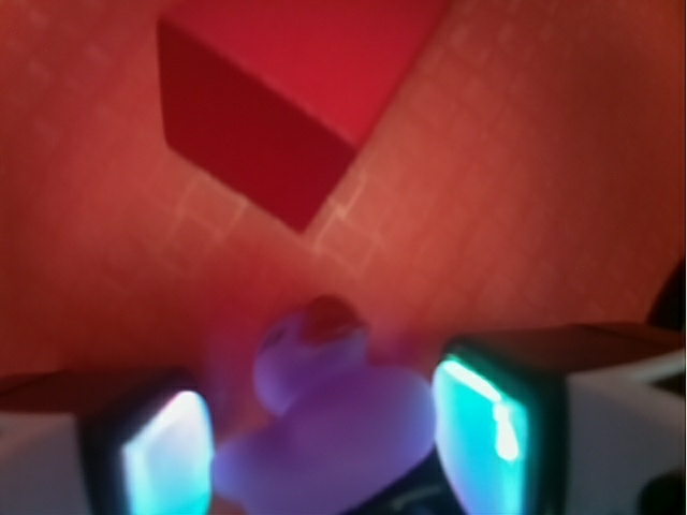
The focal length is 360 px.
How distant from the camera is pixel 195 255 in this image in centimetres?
6.5

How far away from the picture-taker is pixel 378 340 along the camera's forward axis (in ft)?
0.228

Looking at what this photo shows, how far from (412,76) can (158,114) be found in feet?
0.164

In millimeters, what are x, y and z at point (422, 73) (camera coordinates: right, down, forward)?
(20, -39, 71)

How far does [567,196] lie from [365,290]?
0.051 meters

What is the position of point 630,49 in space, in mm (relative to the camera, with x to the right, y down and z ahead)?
(79, -55, 81)

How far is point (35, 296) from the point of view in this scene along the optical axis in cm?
6.0

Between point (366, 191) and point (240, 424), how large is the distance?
0.051m

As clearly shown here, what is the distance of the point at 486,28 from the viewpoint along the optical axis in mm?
73

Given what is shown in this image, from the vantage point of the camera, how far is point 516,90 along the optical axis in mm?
75

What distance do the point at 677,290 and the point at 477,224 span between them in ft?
0.207

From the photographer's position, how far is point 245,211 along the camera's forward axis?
0.066 metres

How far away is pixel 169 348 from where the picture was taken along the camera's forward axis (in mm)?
64

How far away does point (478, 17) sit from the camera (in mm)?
73

